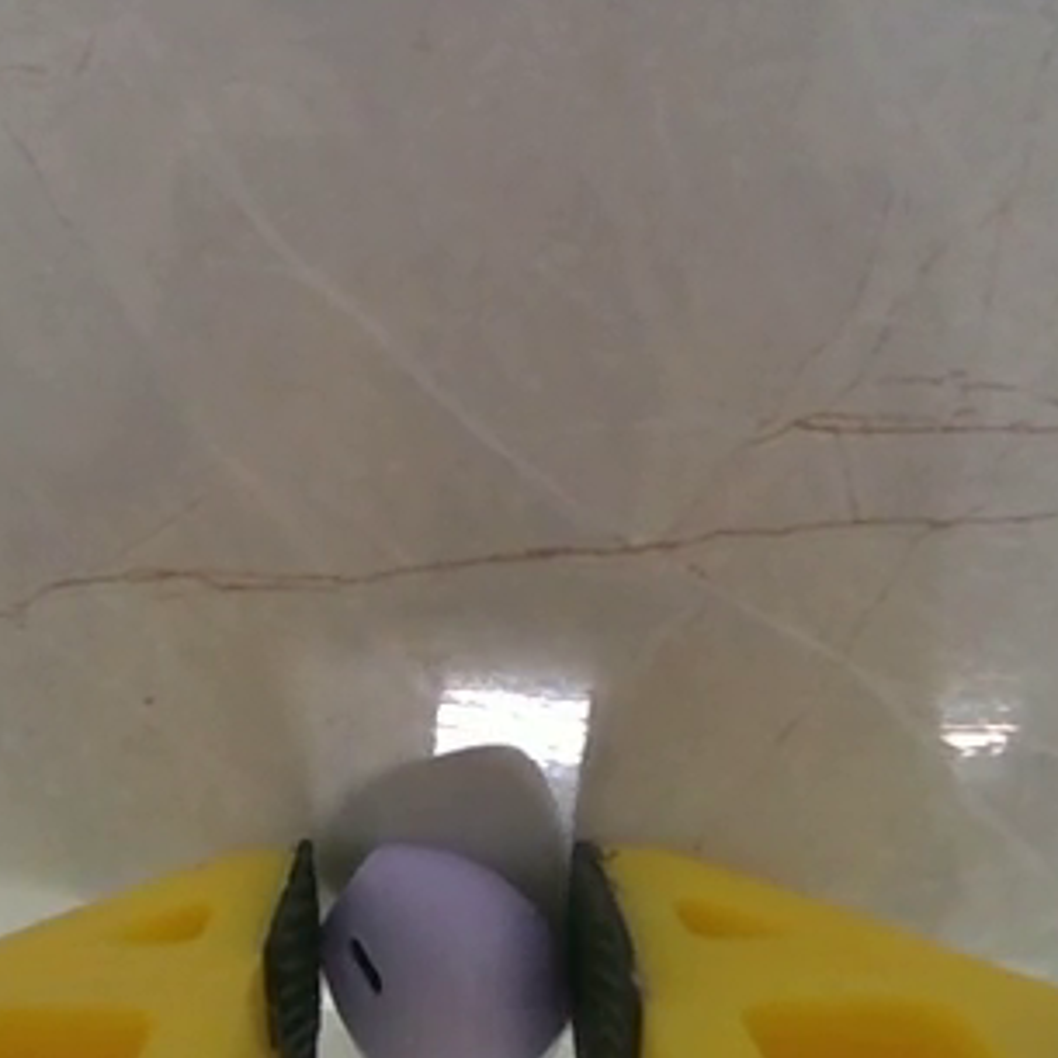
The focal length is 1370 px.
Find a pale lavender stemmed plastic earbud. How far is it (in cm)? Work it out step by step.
Location: (442, 962)
Endpoints: (356, 1040), (563, 997)
Size in pixels = √((563 − 356)² + (1040 − 997)²) = 211 px
Real size ≈ 1.4 cm
Distance = focal length × real size ÷ size in pixels = 1370 × 1.4 ÷ 211 = 9.1 cm
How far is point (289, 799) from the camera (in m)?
0.091
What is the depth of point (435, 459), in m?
0.080
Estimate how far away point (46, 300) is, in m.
0.078
